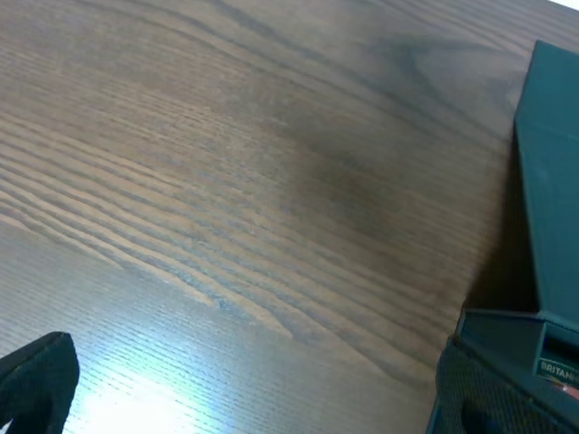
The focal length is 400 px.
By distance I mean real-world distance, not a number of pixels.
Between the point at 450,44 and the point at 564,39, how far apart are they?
0.10m

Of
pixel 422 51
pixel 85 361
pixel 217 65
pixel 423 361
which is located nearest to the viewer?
pixel 85 361

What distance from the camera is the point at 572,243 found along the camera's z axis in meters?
0.27

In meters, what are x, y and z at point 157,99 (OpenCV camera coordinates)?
(-0.108, -0.096, 0.315)

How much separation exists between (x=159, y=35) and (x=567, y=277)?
0.34m

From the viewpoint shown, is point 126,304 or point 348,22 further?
point 348,22

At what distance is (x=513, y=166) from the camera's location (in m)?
0.34

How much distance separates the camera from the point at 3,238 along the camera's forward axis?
28.3 centimetres

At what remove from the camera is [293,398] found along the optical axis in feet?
0.94

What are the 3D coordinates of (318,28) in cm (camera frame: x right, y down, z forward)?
(2.4, -16.2, 34.2)

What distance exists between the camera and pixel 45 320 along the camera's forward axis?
0.28m

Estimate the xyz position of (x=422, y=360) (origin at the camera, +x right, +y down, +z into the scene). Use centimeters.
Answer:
(9.8, 10.6, 30.3)

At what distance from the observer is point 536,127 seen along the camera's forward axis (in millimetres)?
343

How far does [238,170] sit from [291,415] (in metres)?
0.19

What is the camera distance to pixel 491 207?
32.9 centimetres

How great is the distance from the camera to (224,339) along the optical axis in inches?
11.39

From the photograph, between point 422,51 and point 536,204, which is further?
point 422,51

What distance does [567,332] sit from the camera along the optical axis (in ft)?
0.77

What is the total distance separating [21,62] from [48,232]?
0.15 m

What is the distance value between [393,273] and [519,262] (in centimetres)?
10.1

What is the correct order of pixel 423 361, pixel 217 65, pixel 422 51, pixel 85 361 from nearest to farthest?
pixel 85 361 → pixel 423 361 → pixel 217 65 → pixel 422 51

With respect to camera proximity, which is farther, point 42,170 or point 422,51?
point 422,51

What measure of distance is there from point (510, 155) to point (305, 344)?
0.742 ft
